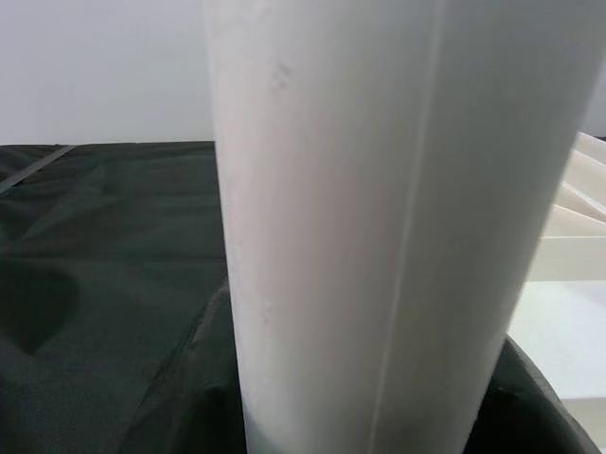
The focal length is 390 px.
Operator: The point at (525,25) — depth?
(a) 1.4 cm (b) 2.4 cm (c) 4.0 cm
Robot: (c)
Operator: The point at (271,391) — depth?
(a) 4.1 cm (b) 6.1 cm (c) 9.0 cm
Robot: (b)
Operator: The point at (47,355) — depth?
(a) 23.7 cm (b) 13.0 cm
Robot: (a)
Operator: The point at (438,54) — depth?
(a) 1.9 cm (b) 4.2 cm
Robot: (b)
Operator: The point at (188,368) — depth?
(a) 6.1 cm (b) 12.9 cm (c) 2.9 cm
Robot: (a)
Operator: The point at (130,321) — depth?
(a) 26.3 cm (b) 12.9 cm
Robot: (a)
